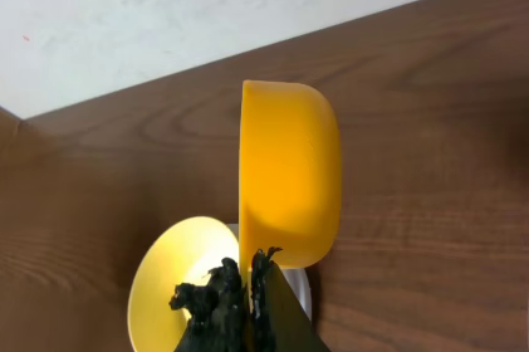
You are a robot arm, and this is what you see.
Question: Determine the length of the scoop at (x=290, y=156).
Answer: Roughly 5.5 cm

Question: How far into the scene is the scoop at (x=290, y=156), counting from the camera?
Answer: Roughly 11.2 cm

